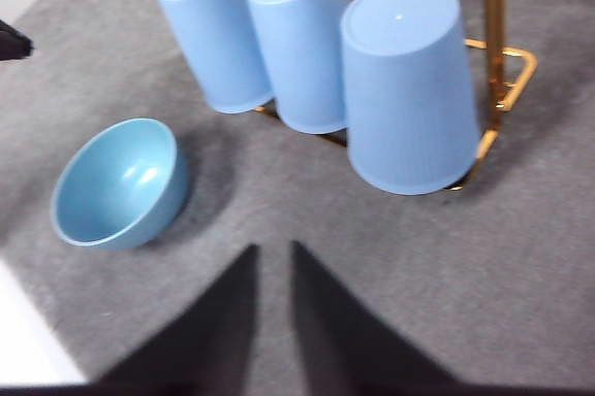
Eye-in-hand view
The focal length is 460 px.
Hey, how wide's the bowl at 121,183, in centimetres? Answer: 12 centimetres.
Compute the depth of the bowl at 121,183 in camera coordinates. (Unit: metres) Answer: 0.44 metres.
